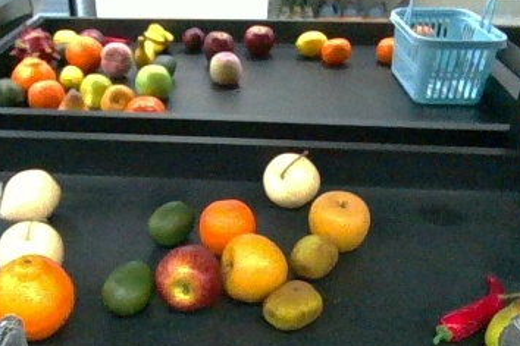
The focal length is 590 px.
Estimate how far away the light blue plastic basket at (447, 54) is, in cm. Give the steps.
Actual size ≈ 26.4 cm
Edges: (395, 45), (506, 42)
Size in pixels = sqrt((506 - 395)^2 + (45 - 42)^2) = 111 px
Depth = focal length * actual size / size in pixels = 590 * 26.4 / 111 = 140.3 cm
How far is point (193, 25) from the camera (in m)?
1.851
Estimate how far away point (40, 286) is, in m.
0.653
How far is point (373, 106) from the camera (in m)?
1.370
